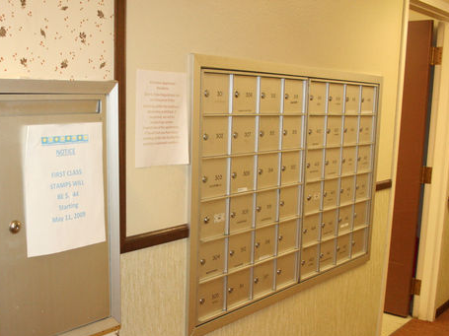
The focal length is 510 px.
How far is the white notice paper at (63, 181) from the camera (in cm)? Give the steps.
Edges: (60, 123), (64, 251)
Physical span ≈ 26.7 cm
Span in pixels = sqrt((64 - 60)^2 + (251 - 123)^2) = 128 px
Depth = focal length * physical span / span in pixels = 510 * 26.7 / 128 = 106.4 cm
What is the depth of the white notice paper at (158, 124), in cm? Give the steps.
Edges: (160, 71), (161, 166)
Physical span ≈ 28.0 cm
Span in pixels = sqrt((161 - 160)^2 + (166 - 71)^2) = 95 px
Depth = focal length * physical span / span in pixels = 510 * 28.0 / 95 = 150.3 cm
